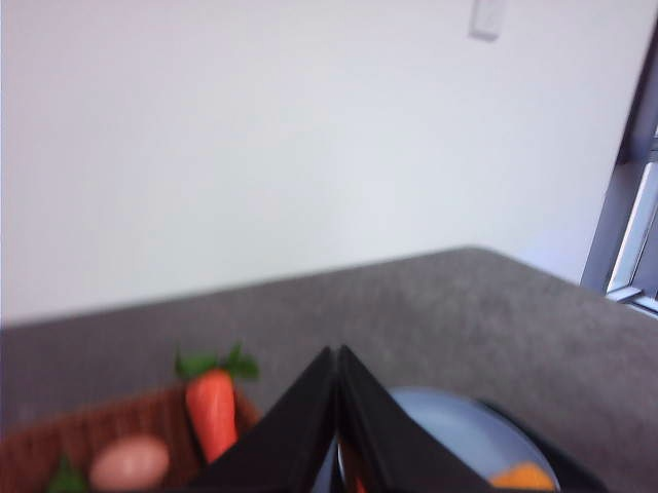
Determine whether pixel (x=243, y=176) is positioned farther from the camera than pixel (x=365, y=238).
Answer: No
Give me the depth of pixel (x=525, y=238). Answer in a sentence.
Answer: The z-distance from the camera to pixel (x=525, y=238) is 1.300 m.
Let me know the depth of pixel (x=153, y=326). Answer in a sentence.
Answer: Pixel (x=153, y=326) appears at a camera distance of 0.656 m.
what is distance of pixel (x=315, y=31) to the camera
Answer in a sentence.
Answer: Pixel (x=315, y=31) lies at roughly 0.732 m from the camera.
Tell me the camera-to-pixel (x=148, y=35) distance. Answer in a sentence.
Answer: The distance from the camera to pixel (x=148, y=35) is 0.603 m.
